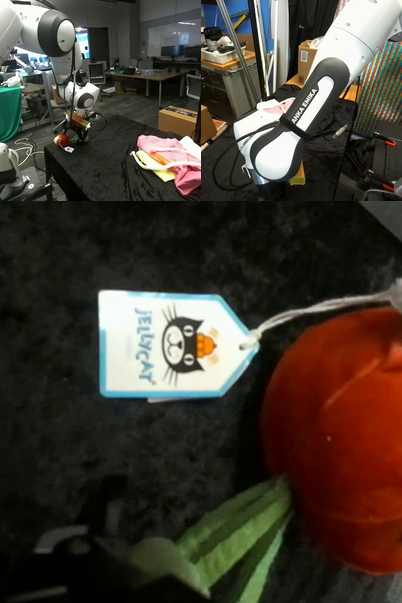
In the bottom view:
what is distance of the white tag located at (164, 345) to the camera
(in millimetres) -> 176 millimetres
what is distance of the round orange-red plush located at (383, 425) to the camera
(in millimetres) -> 149 millimetres
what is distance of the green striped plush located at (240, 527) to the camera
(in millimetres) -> 179 millimetres
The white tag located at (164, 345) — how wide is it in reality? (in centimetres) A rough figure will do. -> 4 centimetres
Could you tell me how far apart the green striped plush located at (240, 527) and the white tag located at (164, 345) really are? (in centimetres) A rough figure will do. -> 7 centimetres
